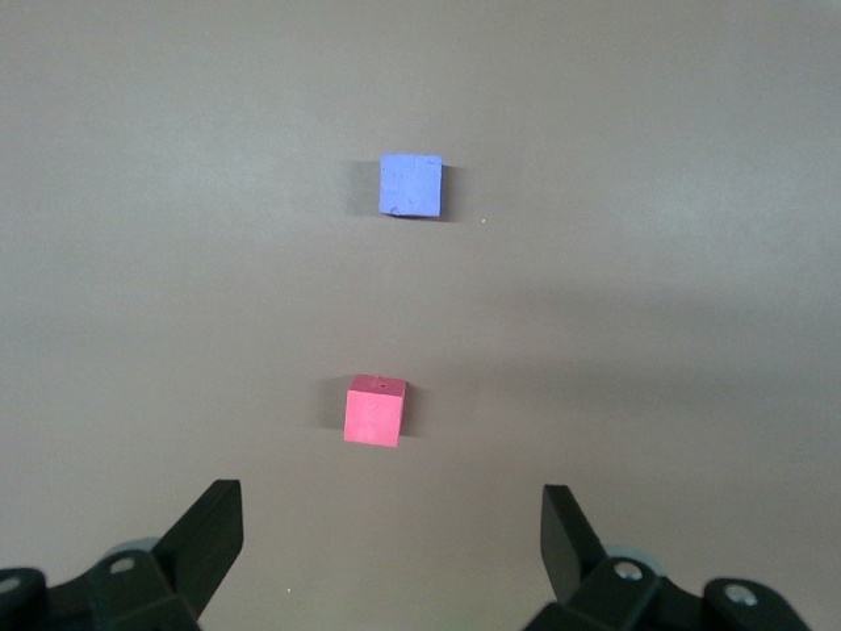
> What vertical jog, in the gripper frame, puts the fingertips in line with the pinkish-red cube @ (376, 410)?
down by 6.9 cm
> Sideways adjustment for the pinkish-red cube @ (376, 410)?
left by 4.3 cm
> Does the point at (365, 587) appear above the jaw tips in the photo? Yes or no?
no
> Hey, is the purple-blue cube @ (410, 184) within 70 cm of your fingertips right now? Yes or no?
yes
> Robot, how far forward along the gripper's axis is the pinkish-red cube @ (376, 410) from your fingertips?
38.5 cm
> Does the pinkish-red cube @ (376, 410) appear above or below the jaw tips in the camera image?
above
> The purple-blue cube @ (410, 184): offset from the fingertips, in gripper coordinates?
left by 0.4 cm; up by 16.8 cm; forward by 36.1 cm
